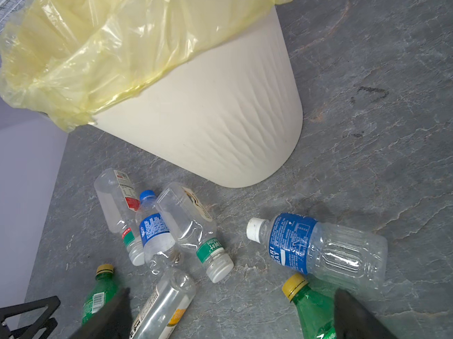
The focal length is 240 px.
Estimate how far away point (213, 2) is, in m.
0.150
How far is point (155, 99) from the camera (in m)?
0.186
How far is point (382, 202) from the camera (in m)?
0.300
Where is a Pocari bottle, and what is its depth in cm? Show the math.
Position in the image: (341, 253)
Edges: (247, 227), (385, 269)
Apparent size = sqrt((385 - 247)**2 + (269 - 227)**2) = 144 px
Actual size ~ 16.0 cm
Depth = focal length * actual size / apparent size = 240 * 16.0 / 144 = 26.7 cm
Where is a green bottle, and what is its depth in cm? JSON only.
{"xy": [313, 304], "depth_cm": 26.1}
